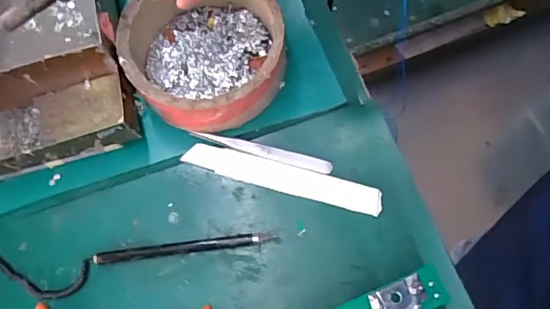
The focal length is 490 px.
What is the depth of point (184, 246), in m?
0.37
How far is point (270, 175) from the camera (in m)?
0.38
